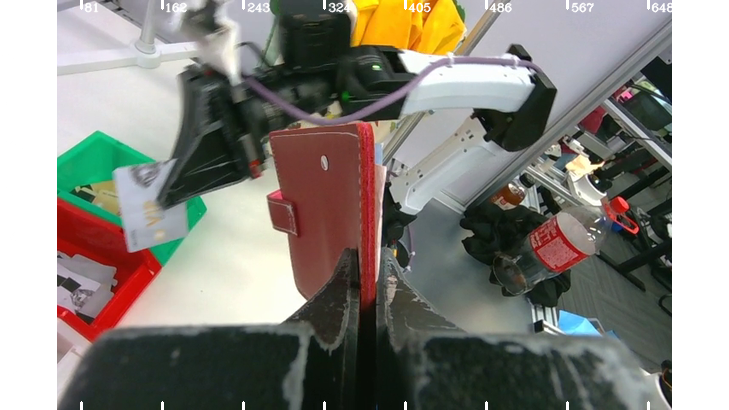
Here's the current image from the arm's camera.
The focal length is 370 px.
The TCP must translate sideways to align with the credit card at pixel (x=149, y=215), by 202 mm left.
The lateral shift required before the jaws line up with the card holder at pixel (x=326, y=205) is 18 mm left.
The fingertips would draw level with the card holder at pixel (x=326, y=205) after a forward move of 19 mm.
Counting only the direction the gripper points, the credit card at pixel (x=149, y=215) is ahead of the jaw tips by 128 mm.
